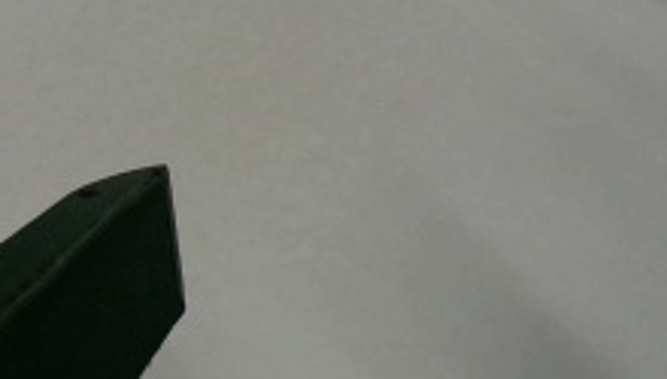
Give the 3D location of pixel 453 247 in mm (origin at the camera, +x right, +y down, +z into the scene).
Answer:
(32, 15, 173)

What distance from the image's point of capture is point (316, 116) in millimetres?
205

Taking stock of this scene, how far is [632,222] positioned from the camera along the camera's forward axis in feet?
0.55

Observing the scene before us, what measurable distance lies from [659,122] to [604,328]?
0.07 metres

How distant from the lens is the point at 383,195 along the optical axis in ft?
0.61

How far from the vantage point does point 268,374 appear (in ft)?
0.54

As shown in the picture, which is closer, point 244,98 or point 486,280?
point 486,280

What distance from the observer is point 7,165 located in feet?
0.71

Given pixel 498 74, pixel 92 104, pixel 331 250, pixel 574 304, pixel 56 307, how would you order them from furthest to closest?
pixel 92 104, pixel 498 74, pixel 331 250, pixel 574 304, pixel 56 307

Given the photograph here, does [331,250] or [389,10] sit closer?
[331,250]

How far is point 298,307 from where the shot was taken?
17.2 cm

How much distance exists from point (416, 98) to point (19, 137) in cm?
12.5

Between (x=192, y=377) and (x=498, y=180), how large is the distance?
93 mm

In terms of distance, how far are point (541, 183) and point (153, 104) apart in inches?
4.92

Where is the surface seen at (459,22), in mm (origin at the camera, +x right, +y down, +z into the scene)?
(43, -57, 218)

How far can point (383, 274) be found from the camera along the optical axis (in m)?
0.17

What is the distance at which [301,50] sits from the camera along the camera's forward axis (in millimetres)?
223

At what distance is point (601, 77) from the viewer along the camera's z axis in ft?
0.64

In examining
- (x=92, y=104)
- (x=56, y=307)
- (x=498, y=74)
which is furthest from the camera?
(x=92, y=104)

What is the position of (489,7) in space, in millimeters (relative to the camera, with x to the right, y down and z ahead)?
(54, -63, 220)

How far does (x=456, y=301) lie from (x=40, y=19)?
0.19m

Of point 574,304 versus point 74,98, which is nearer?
point 574,304

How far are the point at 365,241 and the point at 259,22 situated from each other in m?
0.10
